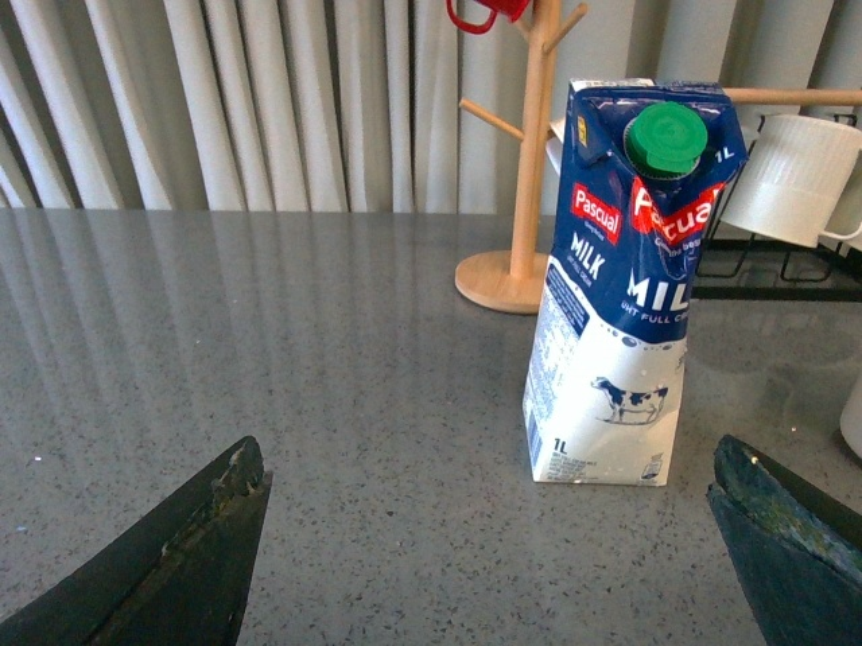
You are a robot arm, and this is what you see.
Question: Looking down from my wrist, is the wooden mug tree at (x=504, y=281) off to my left? Write 1 for yes and 0 for no.
Answer: 0

Question: How far in front of the end effector tip, along its axis, is the wooden mug tree at (x=504, y=281) (millimeters)? Roughly is fine.
Answer: 387 millimeters

